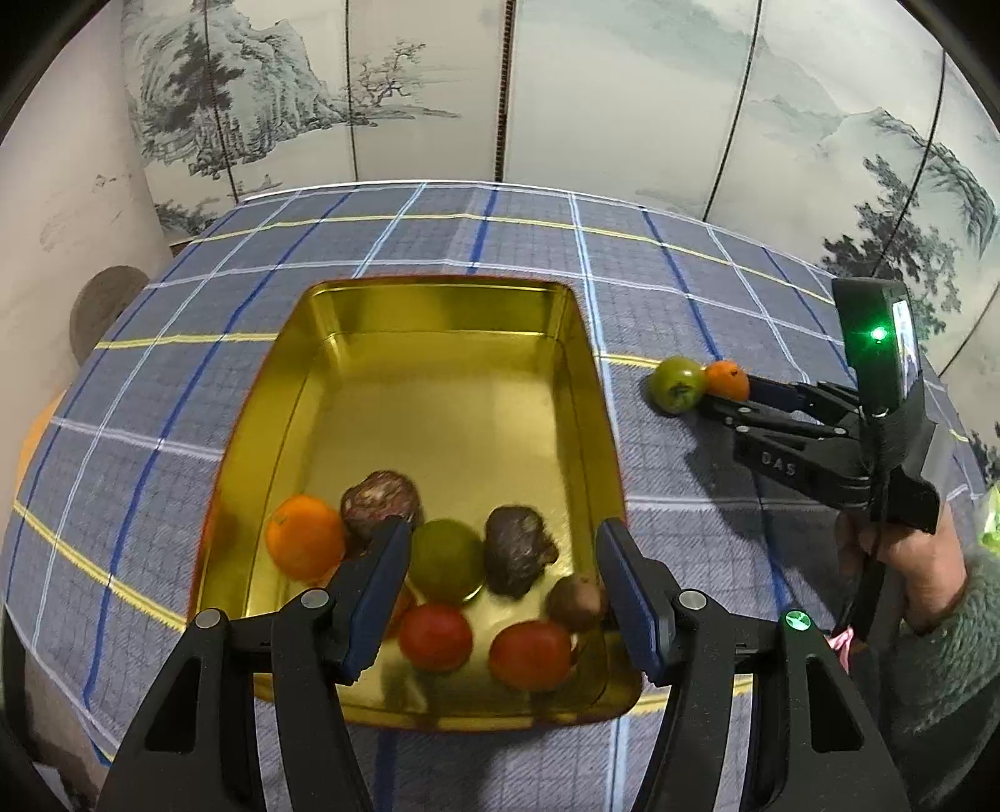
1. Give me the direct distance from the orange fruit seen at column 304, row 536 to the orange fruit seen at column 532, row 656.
0.105 m
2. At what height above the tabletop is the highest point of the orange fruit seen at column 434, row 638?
0.030 m
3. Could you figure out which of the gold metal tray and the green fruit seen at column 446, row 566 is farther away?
the gold metal tray
